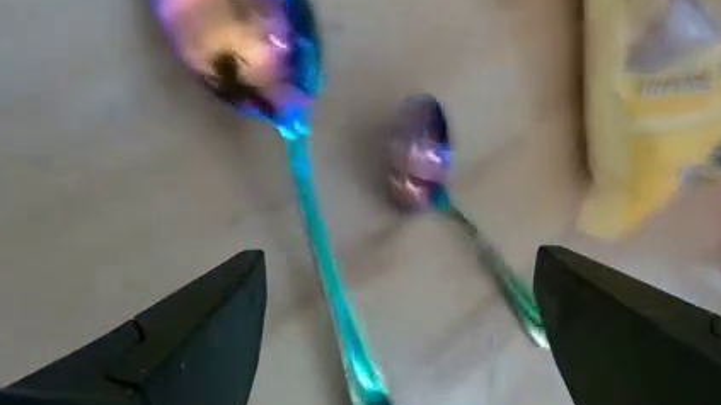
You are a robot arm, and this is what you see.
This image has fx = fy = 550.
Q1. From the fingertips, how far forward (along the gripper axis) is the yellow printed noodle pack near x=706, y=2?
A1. Roughly 4.2 inches.

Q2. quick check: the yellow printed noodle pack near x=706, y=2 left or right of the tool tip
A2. That's right.

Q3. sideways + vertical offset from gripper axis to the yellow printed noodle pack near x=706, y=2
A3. It's 4.6 inches right and 1.8 inches up.

